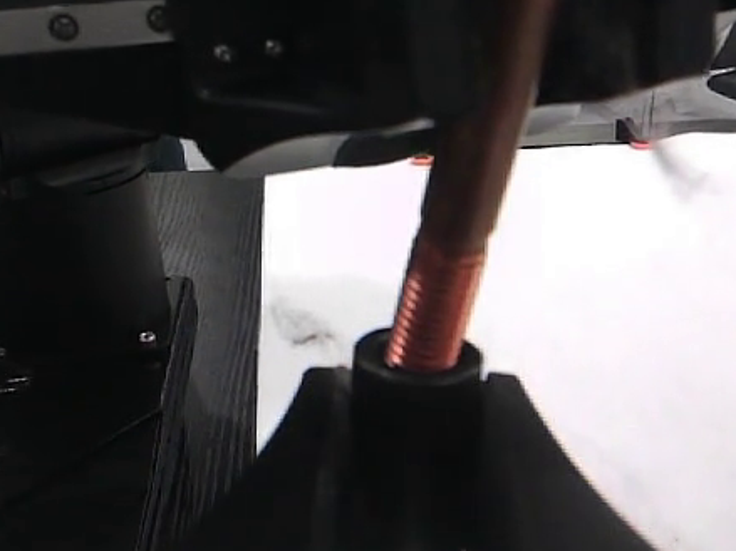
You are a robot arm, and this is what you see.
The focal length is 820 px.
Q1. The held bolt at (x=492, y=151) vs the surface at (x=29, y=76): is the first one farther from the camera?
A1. no

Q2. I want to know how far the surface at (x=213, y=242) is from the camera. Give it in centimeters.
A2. 57.3 centimeters

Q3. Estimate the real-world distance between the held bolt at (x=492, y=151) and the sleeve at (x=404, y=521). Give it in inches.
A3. 2.0 inches

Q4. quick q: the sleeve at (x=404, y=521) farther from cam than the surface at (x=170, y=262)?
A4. no

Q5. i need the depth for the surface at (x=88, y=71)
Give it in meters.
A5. 0.139 meters

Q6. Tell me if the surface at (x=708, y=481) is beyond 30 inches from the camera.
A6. no

